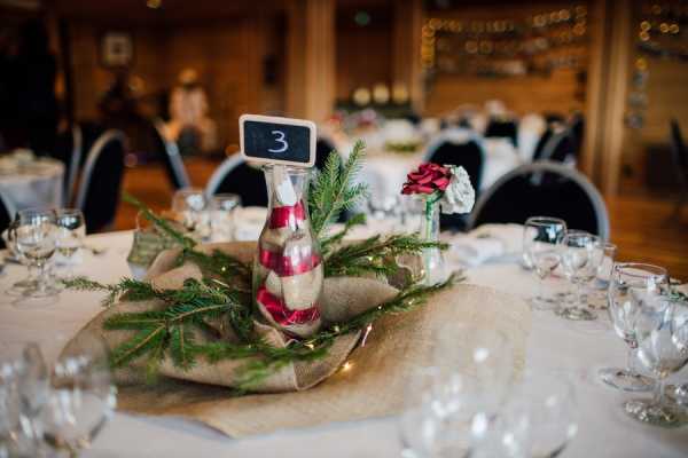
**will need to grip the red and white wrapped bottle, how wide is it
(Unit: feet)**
My estimate is 0.3 feet.

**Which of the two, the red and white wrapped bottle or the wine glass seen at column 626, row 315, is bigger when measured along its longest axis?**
The red and white wrapped bottle.

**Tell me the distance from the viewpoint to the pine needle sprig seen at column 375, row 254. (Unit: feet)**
Looks like 5.0 feet.

